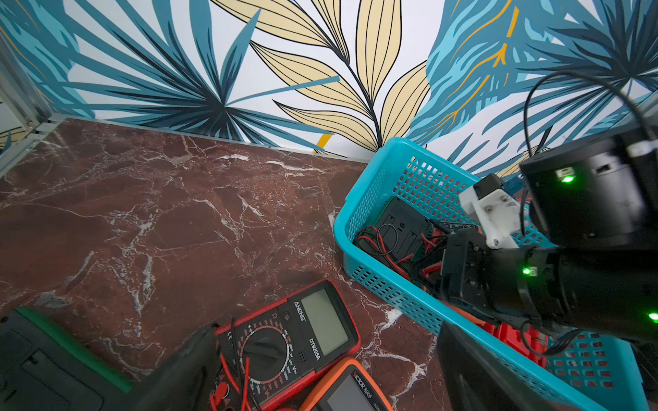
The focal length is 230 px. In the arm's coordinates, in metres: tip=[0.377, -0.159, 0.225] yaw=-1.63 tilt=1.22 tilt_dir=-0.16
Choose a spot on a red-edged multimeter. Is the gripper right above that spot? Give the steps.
Red-edged multimeter: pixel (293, 338)
Going straight down, the gripper lands at: (277, 387)
Gap right in the picture ≈ 0.012 m
Gap up in the picture ≈ 0.040 m
Picture right, in the arm's axes = (cos(yaw), sin(yaw)) = (cos(-1.63), sin(-1.63)) = (-0.059, -0.998)
Picture up, in the arm's axes = (-sin(yaw), cos(yaw)) = (0.998, -0.059)
Move = gap right * picture right + gap up * picture up = 0.012 * (-0.059, -0.998) + 0.040 * (0.998, -0.059) = (0.039, -0.014) m
Target = tip + move = (0.377, -0.159) + (0.039, -0.014) = (0.416, -0.173) m
Length of the move = sqrt(0.039^2 + (-0.014)^2) = 0.041 m
Lined up (within 0.02 m)? 0.041 >= 0.02, so no
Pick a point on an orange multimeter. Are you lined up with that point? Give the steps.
Orange multimeter: pixel (348, 390)
Going straight down, the gripper lands at: (277, 387)
Gap right in the picture ≈ 0.069 m
Gap up in the picture ≈ -0.002 m
Picture right, in the arm's axes = (cos(yaw), sin(yaw)) = (cos(-1.63), sin(-1.63)) = (-0.059, -0.998)
Picture up, in the arm's axes = (-sin(yaw), cos(yaw)) = (0.998, -0.059)
Move = gap right * picture right + gap up * picture up = 0.069 * (-0.059, -0.998) + (-0.002) * (0.998, -0.059) = (-0.006, -0.069) m
Target = tip + move = (0.377, -0.159) + (-0.006, -0.069) = (0.371, -0.228) m
Length of the move = sqrt((-0.006)^2 + (-0.069)^2) = 0.069 m
Lined up (within 0.02 m)? 0.069 >= 0.02, so no
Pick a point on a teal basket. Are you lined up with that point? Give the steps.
Teal basket: pixel (590, 378)
Going straight down, the gripper lands at: (277, 387)
Gap right in the picture ≈ 0.346 m
Gap up in the picture ≈ 0.010 m
Picture right, in the arm's axes = (cos(yaw), sin(yaw)) = (cos(-1.63), sin(-1.63)) = (-0.059, -0.998)
Picture up, in the arm's axes = (-sin(yaw), cos(yaw)) = (0.998, -0.059)
Move = gap right * picture right + gap up * picture up = 0.346 * (-0.059, -0.998) + 0.010 * (0.998, -0.059) = (-0.010, -0.346) m
Target = tip + move = (0.377, -0.159) + (-0.010, -0.346) = (0.367, -0.505) m
Length of the move = sqrt((-0.010)^2 + (-0.346)^2) = 0.346 m
Lined up (within 0.02 m)? 0.346 >= 0.02, so no
